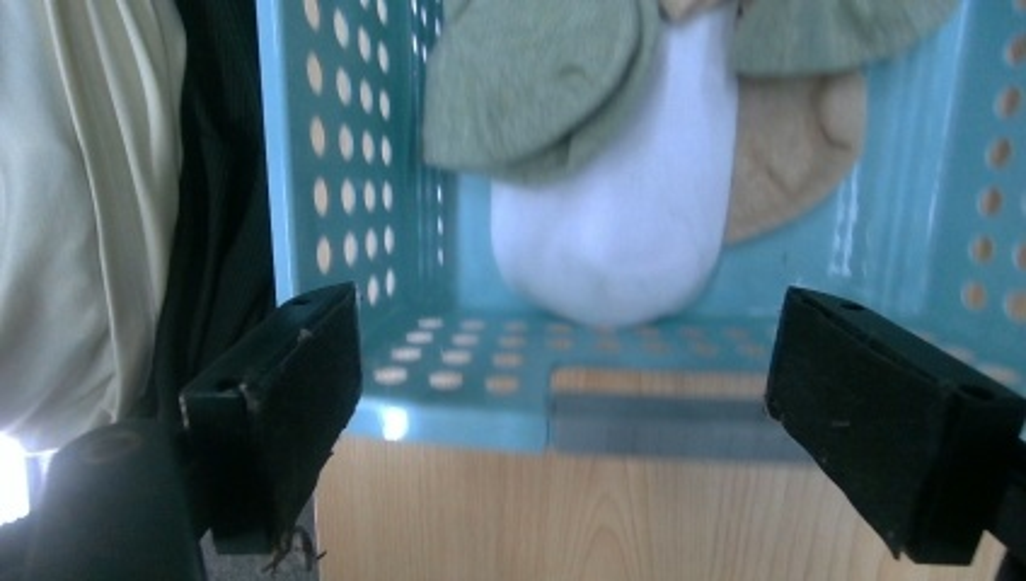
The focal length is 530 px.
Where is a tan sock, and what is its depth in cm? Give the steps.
Location: (794, 139)
Edges: (736, 151), (851, 161)
Apparent size = sqrt((851 - 736)^2 + (161 - 151)^2) = 115 px
Actual size: about 3.7 cm
Depth = focal length * actual size / apparent size = 530 * 3.7 / 115 = 17.1 cm
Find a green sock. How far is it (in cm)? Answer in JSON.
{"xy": [533, 83], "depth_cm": 15.5}
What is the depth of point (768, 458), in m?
0.123
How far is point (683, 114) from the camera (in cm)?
16.8
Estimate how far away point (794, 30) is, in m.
0.144
